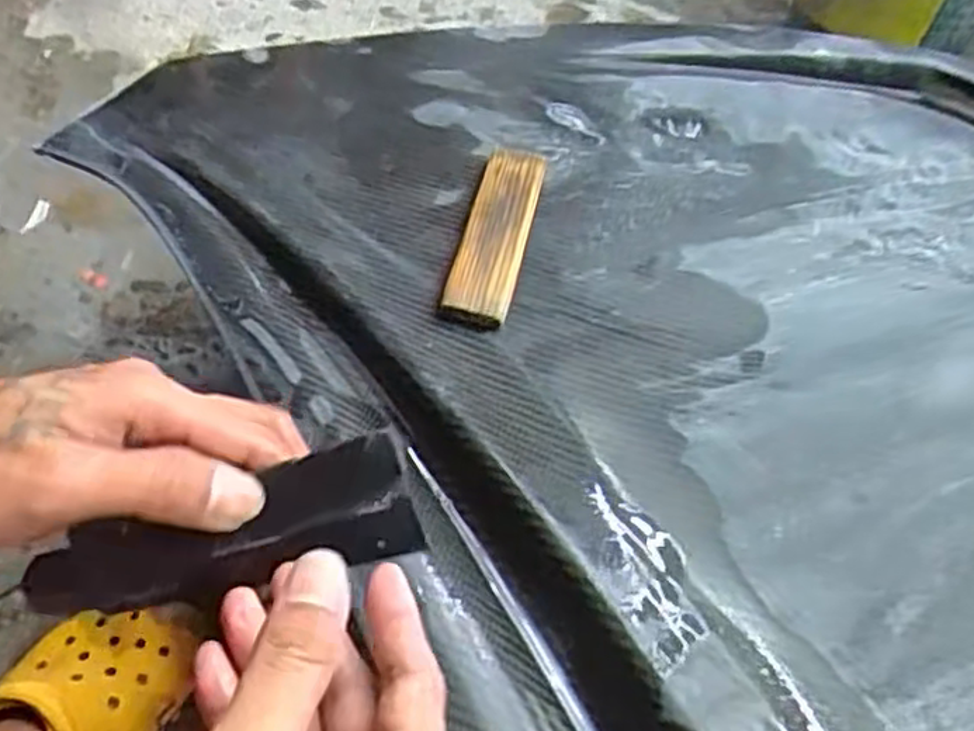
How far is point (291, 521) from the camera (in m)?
0.289
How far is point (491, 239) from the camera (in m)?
0.514
